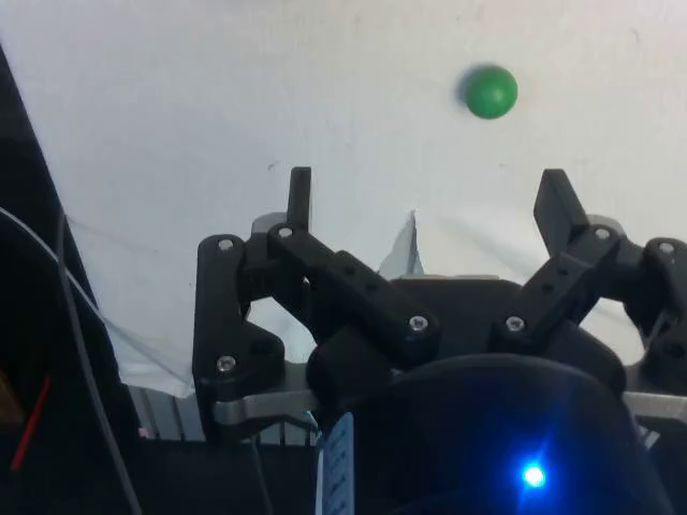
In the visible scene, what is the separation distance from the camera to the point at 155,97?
1.964 ft

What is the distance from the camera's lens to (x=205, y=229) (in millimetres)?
719

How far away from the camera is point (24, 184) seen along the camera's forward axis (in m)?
0.696

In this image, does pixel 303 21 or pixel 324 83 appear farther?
pixel 324 83

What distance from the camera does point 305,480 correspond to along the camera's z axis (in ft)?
3.469

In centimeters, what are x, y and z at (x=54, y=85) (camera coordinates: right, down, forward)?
(-26.3, -16.6, 59.4)

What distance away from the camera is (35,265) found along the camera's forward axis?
87.8cm

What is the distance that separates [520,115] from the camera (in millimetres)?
600

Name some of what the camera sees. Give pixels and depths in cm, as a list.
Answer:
- ball [492,92]: 54.3 cm

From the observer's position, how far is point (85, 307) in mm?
831

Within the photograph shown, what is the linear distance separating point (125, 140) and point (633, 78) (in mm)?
468

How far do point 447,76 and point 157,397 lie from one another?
65.5 cm

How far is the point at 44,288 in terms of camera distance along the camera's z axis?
0.917m

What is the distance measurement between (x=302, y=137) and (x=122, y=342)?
42.4 centimetres

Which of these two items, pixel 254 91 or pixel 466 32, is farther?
pixel 254 91

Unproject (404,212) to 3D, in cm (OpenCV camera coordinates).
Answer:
(6.2, -6.0, 69.0)

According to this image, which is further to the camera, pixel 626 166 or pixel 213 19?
pixel 626 166

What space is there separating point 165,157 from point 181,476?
1.978 ft
